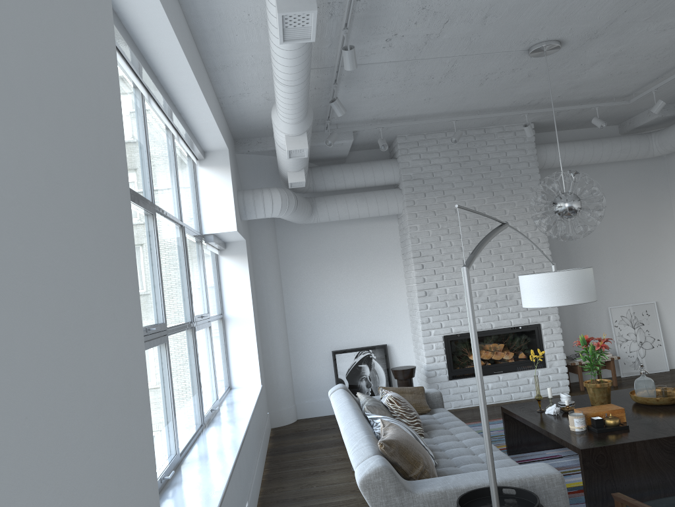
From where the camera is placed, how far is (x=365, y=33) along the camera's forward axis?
4.00 m

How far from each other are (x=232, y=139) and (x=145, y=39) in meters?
2.98

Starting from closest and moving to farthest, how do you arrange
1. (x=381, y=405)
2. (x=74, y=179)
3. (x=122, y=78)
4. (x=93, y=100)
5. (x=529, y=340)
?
(x=74, y=179)
(x=93, y=100)
(x=381, y=405)
(x=529, y=340)
(x=122, y=78)

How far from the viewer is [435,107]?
5.95m

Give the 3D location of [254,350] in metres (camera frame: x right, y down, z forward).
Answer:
(-0.90, 1.04, 6.28)

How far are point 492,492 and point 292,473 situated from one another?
11.3 feet

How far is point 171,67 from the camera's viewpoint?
3.46m

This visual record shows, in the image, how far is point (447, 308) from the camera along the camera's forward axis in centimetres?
676

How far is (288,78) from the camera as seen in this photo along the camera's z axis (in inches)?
132

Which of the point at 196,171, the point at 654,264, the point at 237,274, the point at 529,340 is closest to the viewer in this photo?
the point at 196,171

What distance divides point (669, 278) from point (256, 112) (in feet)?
18.8

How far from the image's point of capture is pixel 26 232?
3.47ft

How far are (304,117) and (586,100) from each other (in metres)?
3.69

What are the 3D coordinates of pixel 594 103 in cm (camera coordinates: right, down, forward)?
(277, -161, 631)

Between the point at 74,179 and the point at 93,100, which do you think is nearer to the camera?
the point at 74,179

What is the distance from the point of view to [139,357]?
5.57 feet

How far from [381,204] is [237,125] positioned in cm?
201

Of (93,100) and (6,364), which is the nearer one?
(6,364)

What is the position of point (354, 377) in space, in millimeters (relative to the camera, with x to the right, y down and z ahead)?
(205, 1512, 7115)

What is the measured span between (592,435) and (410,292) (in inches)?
138

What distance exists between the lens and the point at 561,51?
15.7 ft

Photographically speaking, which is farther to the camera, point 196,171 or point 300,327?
point 300,327

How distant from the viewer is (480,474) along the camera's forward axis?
2.85 meters
